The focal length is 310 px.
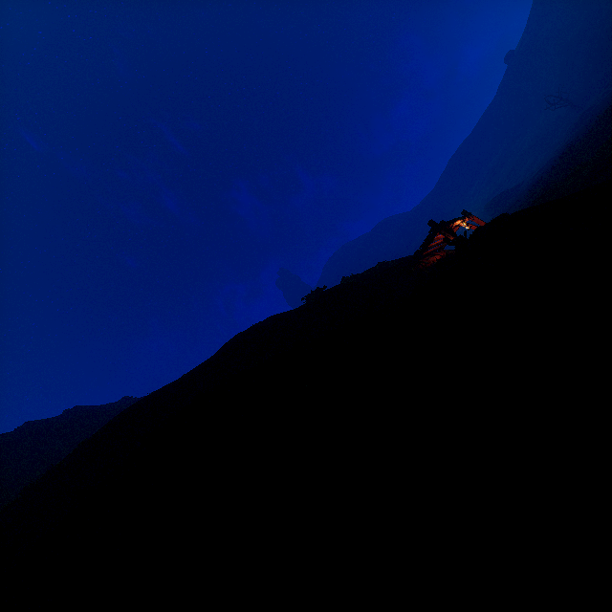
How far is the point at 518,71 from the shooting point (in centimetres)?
7506

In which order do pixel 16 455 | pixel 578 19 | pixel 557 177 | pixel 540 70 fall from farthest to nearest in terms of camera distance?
pixel 540 70
pixel 578 19
pixel 557 177
pixel 16 455

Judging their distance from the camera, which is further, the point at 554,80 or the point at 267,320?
the point at 554,80

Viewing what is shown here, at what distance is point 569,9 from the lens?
5847 cm

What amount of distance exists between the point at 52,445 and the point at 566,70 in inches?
3664

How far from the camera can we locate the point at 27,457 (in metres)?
23.1

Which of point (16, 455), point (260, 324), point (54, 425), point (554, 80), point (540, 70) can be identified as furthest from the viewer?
point (540, 70)

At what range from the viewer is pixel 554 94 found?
6128cm

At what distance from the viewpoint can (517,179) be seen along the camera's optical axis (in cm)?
6184

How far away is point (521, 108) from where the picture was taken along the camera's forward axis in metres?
76.6

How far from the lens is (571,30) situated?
185 feet

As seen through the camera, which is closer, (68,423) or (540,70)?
(68,423)

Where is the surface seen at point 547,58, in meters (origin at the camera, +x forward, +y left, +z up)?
(62.94, -49.66, 50.84)

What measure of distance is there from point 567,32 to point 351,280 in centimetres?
7704

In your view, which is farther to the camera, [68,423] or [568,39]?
[568,39]

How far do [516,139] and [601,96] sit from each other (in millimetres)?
37784

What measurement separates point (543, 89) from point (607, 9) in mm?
18829

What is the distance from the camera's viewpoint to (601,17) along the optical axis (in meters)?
49.0

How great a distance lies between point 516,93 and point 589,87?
3452 cm

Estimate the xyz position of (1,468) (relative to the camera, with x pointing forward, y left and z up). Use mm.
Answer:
(22141, 22037, -11728)

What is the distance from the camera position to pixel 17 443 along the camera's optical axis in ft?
81.4

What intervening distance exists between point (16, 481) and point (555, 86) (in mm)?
97264

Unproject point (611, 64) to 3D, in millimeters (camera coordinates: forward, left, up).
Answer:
(44844, -44774, 35385)
